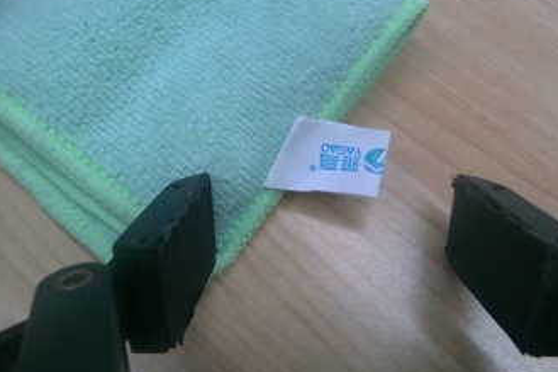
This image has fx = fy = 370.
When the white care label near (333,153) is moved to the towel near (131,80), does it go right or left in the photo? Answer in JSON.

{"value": "left"}

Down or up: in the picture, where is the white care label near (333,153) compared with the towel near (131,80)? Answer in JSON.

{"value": "down"}

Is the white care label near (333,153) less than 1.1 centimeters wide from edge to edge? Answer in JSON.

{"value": false}

